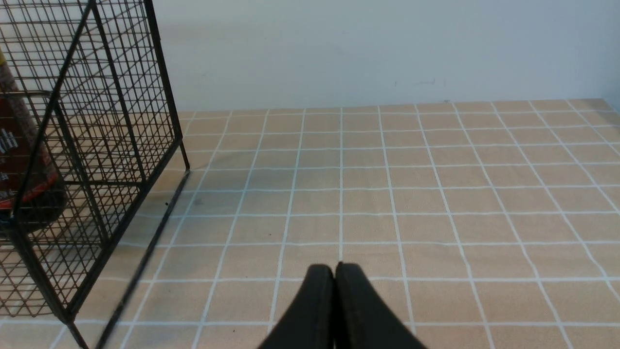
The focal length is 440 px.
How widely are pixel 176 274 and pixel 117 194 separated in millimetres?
132

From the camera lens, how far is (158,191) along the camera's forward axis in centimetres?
44.9

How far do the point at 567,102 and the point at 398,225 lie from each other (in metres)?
0.35

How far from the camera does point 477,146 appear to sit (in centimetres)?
49.5

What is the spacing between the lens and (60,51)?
0.56 m

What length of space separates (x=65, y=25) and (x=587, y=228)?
0.60 m

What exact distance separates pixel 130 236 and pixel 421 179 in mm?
280

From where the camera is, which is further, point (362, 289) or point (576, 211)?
point (576, 211)

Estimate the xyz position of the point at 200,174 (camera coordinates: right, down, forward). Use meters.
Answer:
(-0.117, 0.001, 0.474)

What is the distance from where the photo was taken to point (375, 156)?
0.49 meters

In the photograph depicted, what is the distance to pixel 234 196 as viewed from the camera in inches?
17.21

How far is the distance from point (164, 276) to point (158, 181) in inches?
5.67

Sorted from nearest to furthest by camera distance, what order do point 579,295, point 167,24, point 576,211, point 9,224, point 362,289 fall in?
point 362,289 < point 9,224 < point 579,295 < point 576,211 < point 167,24

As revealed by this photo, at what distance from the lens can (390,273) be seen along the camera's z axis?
13.30 inches

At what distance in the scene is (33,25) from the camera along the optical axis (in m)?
0.54

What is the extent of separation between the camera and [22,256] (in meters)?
0.23

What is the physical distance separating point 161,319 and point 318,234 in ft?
0.46

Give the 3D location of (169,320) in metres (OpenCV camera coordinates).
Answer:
(-0.099, 0.103, 0.313)

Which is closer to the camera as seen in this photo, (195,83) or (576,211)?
(576,211)

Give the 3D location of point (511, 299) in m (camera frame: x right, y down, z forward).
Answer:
(0.143, 0.089, 0.311)

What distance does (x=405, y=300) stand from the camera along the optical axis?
31.5cm

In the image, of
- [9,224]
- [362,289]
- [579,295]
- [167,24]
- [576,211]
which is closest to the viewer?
[362,289]

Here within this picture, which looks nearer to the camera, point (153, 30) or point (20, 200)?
point (20, 200)
